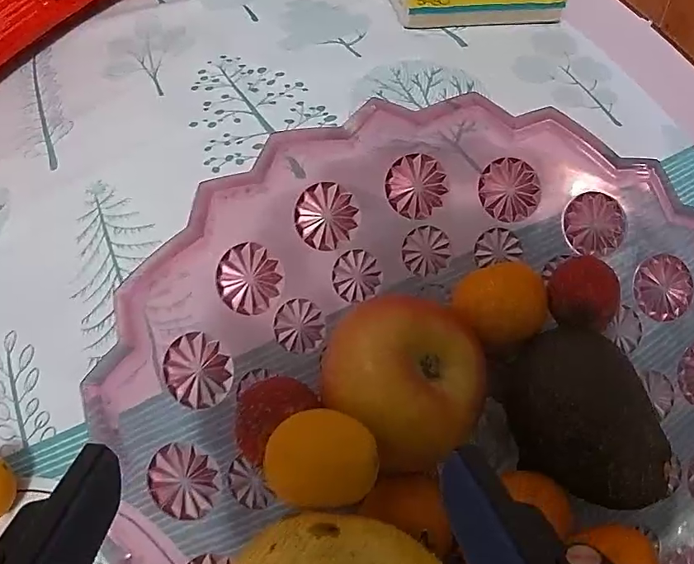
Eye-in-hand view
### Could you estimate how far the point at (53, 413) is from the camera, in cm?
Roughly 21.9 cm.

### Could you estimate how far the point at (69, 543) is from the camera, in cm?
Roughly 7.4 cm.

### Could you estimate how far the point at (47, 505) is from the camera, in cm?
Roughly 7.6 cm.

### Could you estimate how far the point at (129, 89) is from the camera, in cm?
Roughly 32.9 cm.

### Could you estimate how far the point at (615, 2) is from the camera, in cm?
Roughly 37.7 cm.

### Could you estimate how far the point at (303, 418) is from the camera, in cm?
Roughly 14.9 cm.

